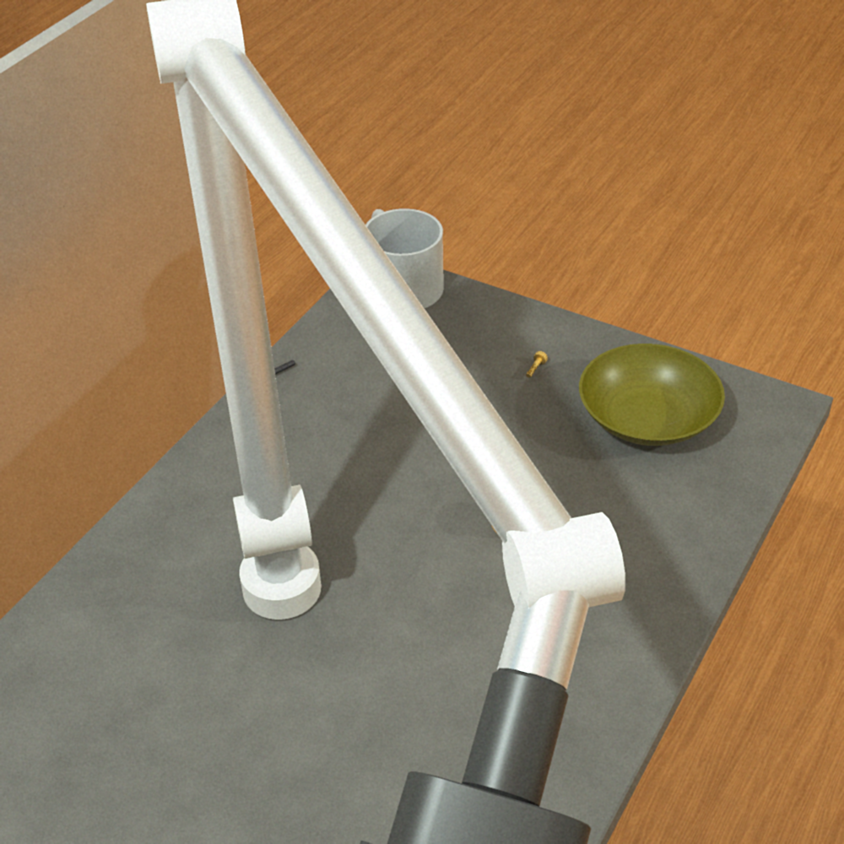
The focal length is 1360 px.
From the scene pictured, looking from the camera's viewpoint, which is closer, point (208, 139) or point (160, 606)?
point (208, 139)

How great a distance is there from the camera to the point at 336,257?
0.85 m

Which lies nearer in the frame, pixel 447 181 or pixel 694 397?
pixel 694 397

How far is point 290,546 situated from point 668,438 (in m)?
0.39

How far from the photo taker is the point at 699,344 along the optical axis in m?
2.69

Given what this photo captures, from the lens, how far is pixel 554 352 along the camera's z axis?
1469 mm

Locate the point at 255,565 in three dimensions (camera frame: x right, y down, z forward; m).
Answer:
(-0.148, 0.127, 1.205)

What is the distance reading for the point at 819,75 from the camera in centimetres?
343.7

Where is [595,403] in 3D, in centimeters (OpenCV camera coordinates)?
(17.7, -1.8, 138.6)

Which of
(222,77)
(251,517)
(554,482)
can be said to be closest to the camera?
(222,77)

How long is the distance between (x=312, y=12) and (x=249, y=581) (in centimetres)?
285.1

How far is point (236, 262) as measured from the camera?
1.01 m

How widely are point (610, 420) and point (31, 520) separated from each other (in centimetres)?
69.9

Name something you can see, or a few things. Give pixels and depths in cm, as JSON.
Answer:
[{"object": "bolt", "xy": [538, 360], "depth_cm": 144.4}, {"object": "mug", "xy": [411, 239], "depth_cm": 155.9}]

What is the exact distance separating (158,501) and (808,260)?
76.38 inches

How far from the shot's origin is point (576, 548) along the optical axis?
78.2cm

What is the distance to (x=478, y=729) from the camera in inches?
30.10

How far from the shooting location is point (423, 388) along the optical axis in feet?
2.71
